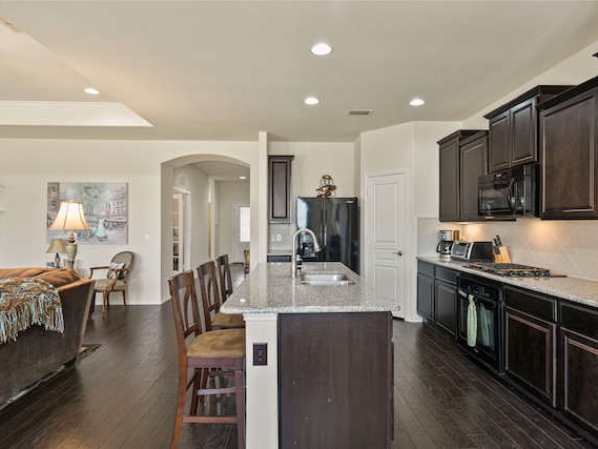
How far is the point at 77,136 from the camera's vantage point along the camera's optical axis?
5371 mm

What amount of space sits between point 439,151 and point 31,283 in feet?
15.0

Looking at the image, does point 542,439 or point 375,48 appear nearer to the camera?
point 542,439

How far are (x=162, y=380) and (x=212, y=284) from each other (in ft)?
3.10

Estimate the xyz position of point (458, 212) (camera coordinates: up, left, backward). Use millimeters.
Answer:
(137, -1906, -4018)

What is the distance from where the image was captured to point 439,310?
3.88 metres

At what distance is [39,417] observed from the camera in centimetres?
240

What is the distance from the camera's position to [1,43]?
3086 millimetres

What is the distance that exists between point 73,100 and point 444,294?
209 inches

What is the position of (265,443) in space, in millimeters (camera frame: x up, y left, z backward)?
(-1114, 169, -1750)

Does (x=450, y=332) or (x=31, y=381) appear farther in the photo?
(x=450, y=332)

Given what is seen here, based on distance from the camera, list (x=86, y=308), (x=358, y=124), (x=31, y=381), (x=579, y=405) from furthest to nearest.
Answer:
(x=358, y=124) → (x=86, y=308) → (x=31, y=381) → (x=579, y=405)

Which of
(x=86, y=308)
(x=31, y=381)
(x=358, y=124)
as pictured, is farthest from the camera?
(x=358, y=124)

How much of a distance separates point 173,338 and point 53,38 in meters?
3.10

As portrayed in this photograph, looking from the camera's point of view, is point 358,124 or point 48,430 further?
point 358,124

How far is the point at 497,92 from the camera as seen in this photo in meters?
3.55

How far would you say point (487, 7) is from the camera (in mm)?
2133

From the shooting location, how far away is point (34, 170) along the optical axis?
5643 mm

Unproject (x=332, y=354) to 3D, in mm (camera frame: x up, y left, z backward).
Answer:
(-693, -181, -1814)

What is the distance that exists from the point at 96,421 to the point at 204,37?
2.80 meters

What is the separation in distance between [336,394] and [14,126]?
5.67 metres

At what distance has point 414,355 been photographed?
3400 millimetres

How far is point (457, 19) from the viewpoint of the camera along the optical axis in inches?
89.1
